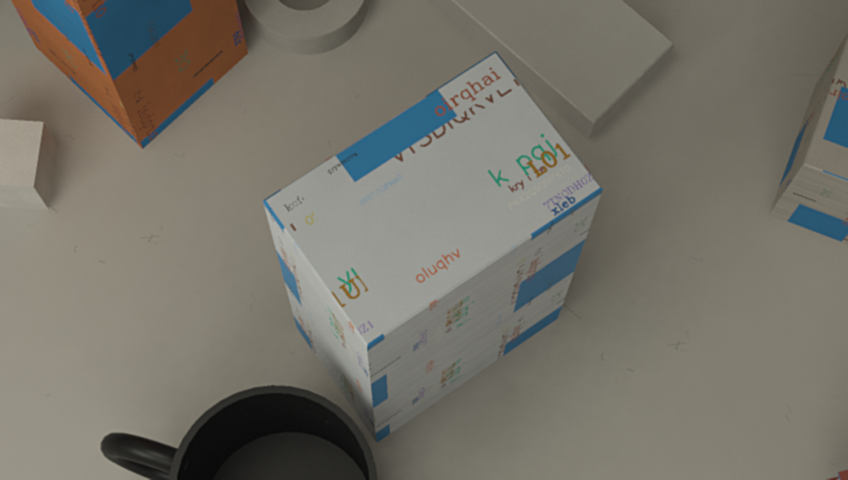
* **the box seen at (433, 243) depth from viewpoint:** 52.9 cm
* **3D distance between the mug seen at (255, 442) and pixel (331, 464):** 3.4 cm
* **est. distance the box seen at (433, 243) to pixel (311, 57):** 23.4 cm
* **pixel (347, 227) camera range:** 53.0 cm
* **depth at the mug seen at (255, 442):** 67.8 cm
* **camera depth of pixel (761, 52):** 74.1 cm
